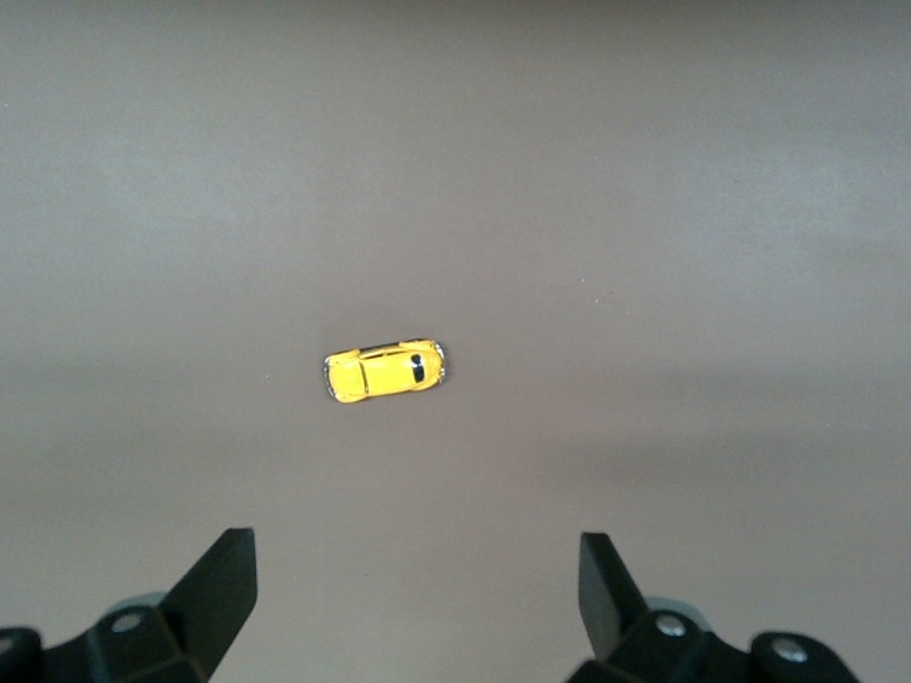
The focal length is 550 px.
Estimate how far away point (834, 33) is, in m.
0.478
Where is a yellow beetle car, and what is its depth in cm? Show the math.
Pixel: (406, 366)
Opposite edges: (327, 380), (444, 359)
Span in pixels = √((444 − 327)² + (380 − 359)²) = 119 px
Physical span ≈ 11.1 cm
Depth = focal length × physical span / span in pixels = 550 × 11.1 / 119 = 51.3 cm
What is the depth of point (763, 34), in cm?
47.9
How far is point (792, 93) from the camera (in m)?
0.486
